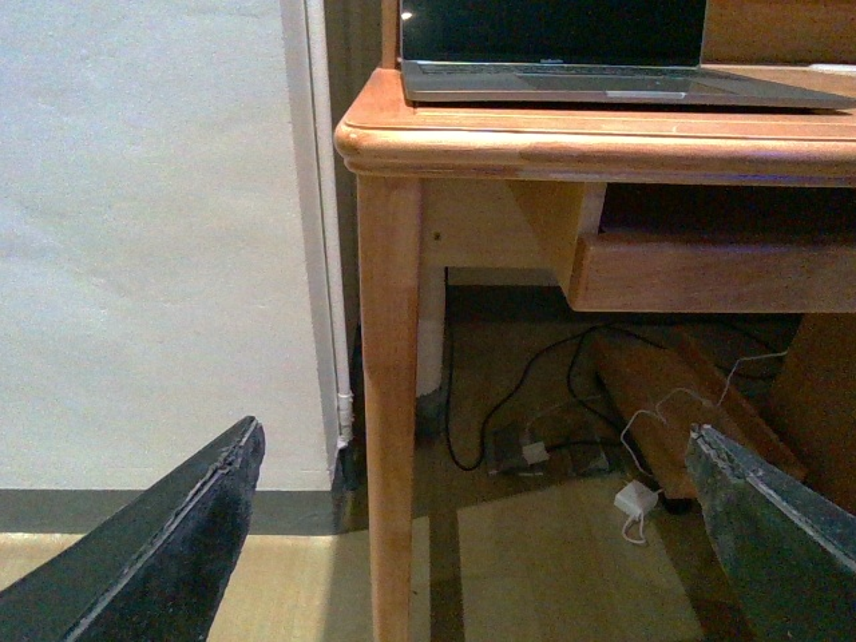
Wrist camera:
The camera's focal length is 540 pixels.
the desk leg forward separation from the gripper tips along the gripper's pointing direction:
24 centimetres
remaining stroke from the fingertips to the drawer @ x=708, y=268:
22 centimetres
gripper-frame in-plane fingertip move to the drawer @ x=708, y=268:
16 centimetres right and 6 centimetres down
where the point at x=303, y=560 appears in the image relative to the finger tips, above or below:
below
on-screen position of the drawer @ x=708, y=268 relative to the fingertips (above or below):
above
